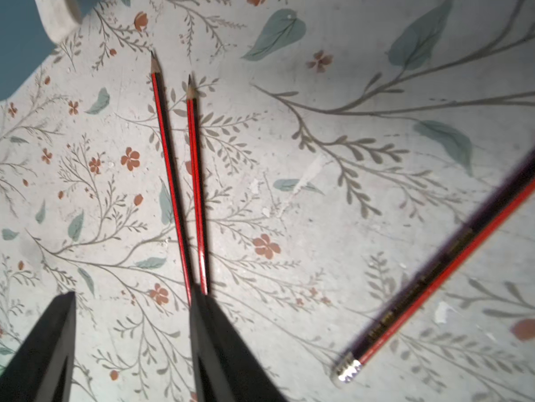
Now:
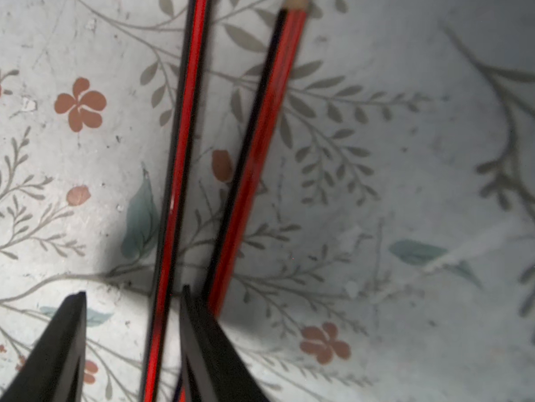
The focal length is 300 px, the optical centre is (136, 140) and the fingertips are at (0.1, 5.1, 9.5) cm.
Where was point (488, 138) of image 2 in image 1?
[290, 122]
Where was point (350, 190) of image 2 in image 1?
[245, 163]
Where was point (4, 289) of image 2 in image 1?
[118, 257]
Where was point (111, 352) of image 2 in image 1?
[172, 280]
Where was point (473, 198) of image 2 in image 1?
[297, 151]
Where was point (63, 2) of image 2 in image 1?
[115, 120]
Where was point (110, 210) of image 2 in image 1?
[152, 202]
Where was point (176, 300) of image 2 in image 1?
[191, 241]
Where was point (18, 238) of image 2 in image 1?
[118, 228]
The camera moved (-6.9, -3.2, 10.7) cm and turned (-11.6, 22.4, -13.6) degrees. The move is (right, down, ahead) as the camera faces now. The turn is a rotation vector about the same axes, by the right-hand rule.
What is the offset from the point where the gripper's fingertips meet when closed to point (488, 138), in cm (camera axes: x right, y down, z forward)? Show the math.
Match in image 1: (290, 122)
Lens distortion: small
Corrected for the turn = (290, 122) rotated by (11.6, -22.4, 13.6) degrees = (170, 86)
Parallax in x = 170 - 488 = -318 px
Pixels from centre = 170 - 136 = 34 px
Depth = (focal length · move right - pixels from centre · move ahead) / parallax = (300 · (-6.9) - 34 · 10.7) / (-318) = (-2070 - 363.8) / (-318) = -2433.8 / (-318) = 7.7 cm
Right of the camera = (x - centre x) · depth / focal length = (488 - 136) · 7.7 / 300 = 9.0 cm
Down from the camera = (y - centre y) · depth / focal length = (138 - 140) · 7.7 / 300 = -0.1 cm
Offset = (right, down, depth) - fingertips = (9.0, -0.1, 7.7) - (0.1, 5.1, 9.5) = (8.9, -5.2, -1.8) cm
Is that point where the fingertips would close? no
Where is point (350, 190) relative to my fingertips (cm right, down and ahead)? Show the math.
Match in image 1: (245, 163)
Lens distortion: small
Corrected for the turn = (245, 163) rotated by (11.6, -22.4, 13.6) degrees = (123, 112)
Parallax in x = 123 - 350 = -227 px
Pixels from centre = 123 - 136 = -13 px
Depth = (focal length · move right - pixels from centre · move ahead) / parallax = (300 · (-6.9) - (-13) · 10.7) / (-227) = (-2070 - (-139.1)) / (-227) = -1930.9 / (-227) = 8.5 cm
Right of the camera = (x - centre x) · depth / focal length = (350 - 136) · 8.5 / 300 = 6.1 cm
Down from the camera = (y - centre y) · depth / focal length = (190 - 140) · 8.5 / 300 = 1.4 cm
Offset = (right, down, depth) - fingertips = (6.1, 1.4, 8.5) - (0.1, 5.1, 9.5) = (6.0, -3.7, -1.0) cm
Is that point where the fingertips would close? no
